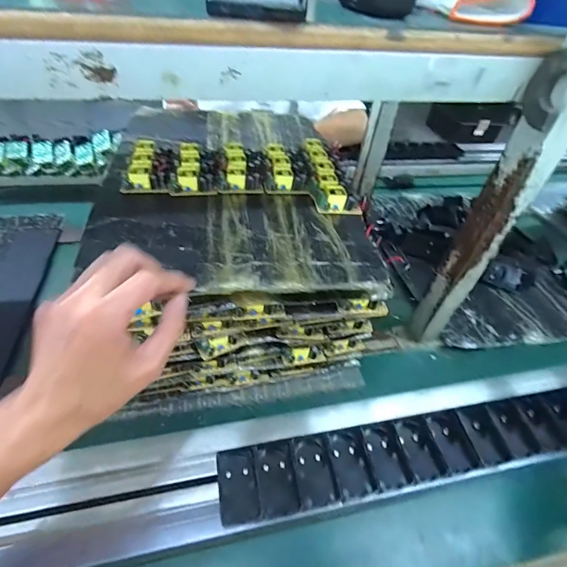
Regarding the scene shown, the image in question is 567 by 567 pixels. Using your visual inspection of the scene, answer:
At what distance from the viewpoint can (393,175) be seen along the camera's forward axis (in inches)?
37.61

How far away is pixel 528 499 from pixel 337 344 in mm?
308

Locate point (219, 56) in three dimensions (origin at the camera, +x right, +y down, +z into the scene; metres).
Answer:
(-0.051, -0.181, 0.280)

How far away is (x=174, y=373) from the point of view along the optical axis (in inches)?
19.01

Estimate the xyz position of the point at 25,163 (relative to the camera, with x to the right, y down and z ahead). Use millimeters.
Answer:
(-541, -252, 733)

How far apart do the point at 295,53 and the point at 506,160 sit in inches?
10.65

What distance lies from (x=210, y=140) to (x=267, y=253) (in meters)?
0.295

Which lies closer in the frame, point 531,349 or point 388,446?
point 388,446

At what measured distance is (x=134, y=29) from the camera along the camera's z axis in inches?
10.13

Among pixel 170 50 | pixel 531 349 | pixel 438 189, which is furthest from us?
pixel 438 189

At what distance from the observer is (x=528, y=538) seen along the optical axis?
44.5 cm

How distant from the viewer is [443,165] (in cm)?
97.8

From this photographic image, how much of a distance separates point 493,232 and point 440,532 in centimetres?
37.0

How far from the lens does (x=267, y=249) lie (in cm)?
41.9

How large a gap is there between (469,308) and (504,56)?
45.3 cm

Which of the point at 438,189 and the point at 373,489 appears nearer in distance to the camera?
the point at 373,489

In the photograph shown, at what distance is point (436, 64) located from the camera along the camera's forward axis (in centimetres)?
32.0

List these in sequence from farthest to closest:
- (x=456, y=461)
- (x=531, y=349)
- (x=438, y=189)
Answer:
(x=438, y=189), (x=531, y=349), (x=456, y=461)

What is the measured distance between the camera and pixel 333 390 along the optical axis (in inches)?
20.76

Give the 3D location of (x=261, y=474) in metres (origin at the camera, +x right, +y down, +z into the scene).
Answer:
(-0.025, 0.217, 0.403)

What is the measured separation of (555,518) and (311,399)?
0.339 m

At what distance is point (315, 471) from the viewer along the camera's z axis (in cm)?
40.6

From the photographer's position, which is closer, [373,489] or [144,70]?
[144,70]
